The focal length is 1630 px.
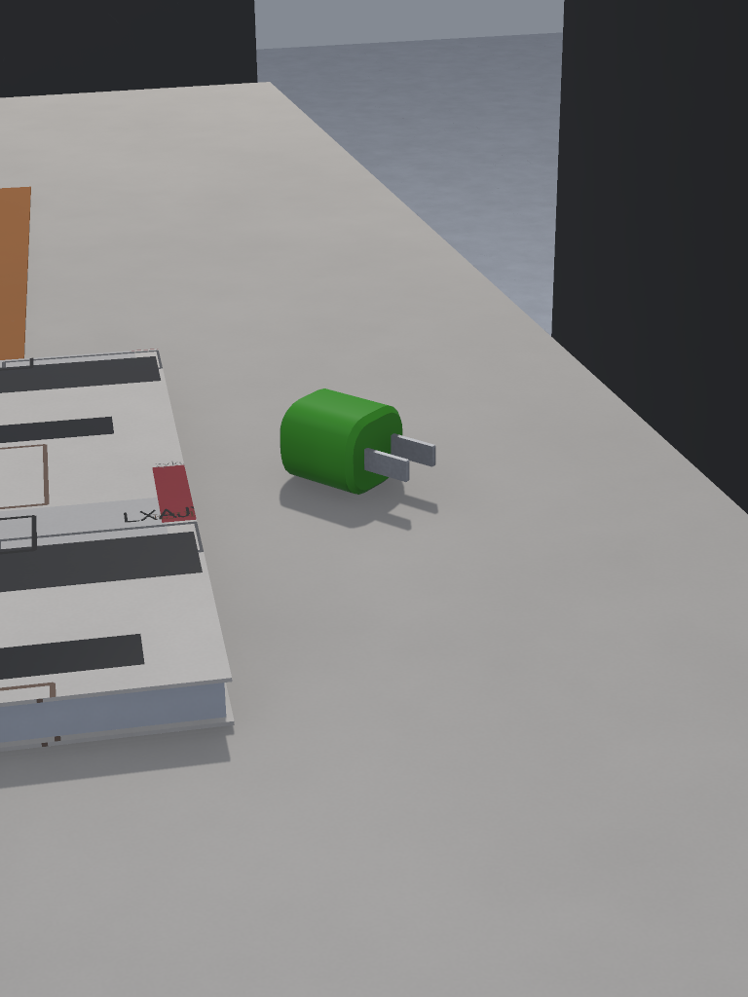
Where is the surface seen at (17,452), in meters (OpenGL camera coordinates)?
(-0.101, 0.013, -0.461)

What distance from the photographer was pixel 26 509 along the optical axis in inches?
16.79

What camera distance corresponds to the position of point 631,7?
0.96 metres

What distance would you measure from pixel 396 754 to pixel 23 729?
0.261ft

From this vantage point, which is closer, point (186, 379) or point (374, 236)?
point (186, 379)

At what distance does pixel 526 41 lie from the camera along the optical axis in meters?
5.16

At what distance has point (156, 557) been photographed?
0.40 meters

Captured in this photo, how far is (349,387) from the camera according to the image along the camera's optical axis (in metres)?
0.54

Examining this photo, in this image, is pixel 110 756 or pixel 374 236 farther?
pixel 374 236

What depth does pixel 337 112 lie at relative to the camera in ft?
13.81

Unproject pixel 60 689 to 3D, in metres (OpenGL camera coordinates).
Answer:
(-0.066, -0.041, -0.345)

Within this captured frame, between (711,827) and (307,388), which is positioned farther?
(307,388)

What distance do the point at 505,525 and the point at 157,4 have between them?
0.75 meters

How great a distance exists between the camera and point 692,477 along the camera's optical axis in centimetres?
47.3

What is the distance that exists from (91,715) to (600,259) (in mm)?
767

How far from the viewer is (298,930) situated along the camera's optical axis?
0.967 ft

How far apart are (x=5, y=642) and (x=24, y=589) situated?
0.081ft
